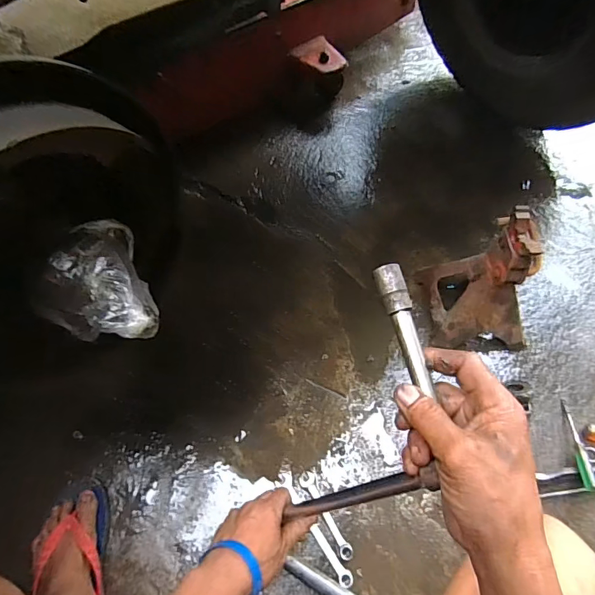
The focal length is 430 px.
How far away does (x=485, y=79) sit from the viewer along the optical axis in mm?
1175

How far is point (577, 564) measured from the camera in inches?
16.98

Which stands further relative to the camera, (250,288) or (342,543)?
(250,288)

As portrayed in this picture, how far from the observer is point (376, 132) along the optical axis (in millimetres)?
1170

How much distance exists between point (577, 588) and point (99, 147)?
62.7cm

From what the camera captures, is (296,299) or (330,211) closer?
(296,299)

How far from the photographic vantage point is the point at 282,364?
0.849m

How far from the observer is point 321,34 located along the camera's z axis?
1.211m

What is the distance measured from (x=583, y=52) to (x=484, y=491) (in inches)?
42.27

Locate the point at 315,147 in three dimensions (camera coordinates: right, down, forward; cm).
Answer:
(4.7, -40.2, 114.7)

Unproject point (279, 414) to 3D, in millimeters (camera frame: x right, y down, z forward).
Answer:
(-33, 219, 802)

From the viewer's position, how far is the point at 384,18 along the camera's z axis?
131.7 centimetres

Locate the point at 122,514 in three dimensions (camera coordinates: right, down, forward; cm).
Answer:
(-29.5, 36.6, 71.8)

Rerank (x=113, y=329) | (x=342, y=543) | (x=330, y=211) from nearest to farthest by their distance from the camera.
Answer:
1. (x=113, y=329)
2. (x=342, y=543)
3. (x=330, y=211)

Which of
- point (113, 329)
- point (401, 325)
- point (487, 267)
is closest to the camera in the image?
point (401, 325)

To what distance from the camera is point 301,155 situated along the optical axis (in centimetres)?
113.1

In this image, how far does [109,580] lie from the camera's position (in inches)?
26.29

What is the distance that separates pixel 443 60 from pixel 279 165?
606 mm

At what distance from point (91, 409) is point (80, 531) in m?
0.200

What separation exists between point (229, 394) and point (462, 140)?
929 mm

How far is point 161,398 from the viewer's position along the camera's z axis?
0.811m

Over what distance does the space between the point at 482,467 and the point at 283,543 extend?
0.933ft

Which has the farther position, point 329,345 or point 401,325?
point 329,345
